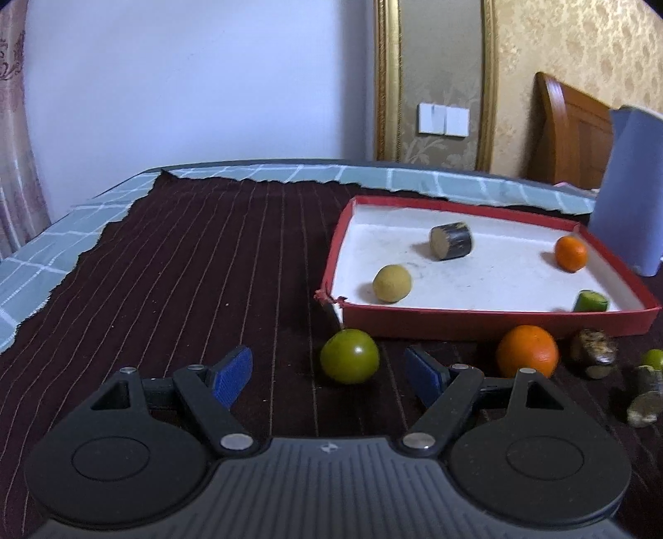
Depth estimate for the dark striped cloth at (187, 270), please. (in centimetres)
Approx. 28.8 centimetres.
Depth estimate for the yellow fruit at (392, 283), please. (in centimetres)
Approx. 22.4 centimetres.
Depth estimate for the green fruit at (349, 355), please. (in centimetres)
Approx. 16.9 centimetres.
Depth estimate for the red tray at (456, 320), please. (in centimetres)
Approx. 18.5 centimetres.
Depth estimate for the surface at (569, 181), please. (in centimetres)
Approx. 84.8 centimetres.
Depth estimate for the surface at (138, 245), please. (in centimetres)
Approx. 33.6 centimetres.
